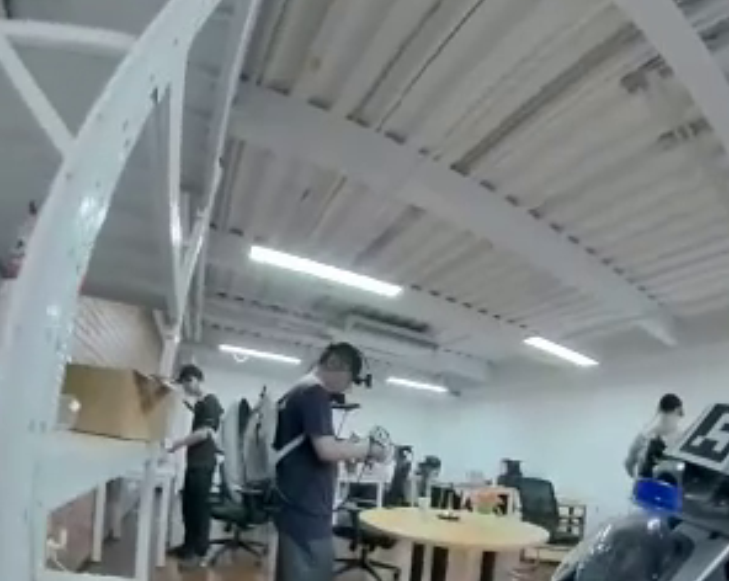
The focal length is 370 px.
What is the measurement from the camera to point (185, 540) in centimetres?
239.2

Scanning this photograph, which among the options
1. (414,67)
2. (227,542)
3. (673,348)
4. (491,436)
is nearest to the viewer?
(414,67)

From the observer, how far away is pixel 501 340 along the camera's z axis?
4649 millimetres

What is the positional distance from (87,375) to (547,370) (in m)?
5.32

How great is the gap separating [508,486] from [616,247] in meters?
3.31

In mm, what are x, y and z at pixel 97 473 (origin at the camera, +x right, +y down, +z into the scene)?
(-319, 194, 348)

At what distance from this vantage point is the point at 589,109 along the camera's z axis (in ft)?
6.38

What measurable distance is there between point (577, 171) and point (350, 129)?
1.50m

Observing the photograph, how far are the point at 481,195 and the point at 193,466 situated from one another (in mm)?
3026

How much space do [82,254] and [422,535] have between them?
1.51m

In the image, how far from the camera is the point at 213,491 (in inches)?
110.69

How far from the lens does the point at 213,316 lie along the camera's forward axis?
468.7 cm

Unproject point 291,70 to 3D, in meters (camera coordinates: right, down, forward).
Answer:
(-0.401, -1.249, 2.056)

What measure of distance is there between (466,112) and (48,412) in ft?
7.88

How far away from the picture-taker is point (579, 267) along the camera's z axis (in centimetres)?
305.5

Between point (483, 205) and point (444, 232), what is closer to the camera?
point (483, 205)

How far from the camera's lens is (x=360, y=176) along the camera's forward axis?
90.42 inches

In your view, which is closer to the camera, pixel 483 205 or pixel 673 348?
pixel 483 205

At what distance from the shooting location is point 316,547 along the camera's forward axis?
1.31m

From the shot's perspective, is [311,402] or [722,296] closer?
[311,402]

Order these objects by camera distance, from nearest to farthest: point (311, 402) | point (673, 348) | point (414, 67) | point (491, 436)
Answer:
point (311, 402)
point (414, 67)
point (673, 348)
point (491, 436)

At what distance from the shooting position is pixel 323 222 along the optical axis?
132.91 inches

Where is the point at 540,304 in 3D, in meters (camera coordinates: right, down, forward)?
(2.060, 0.091, 4.180)
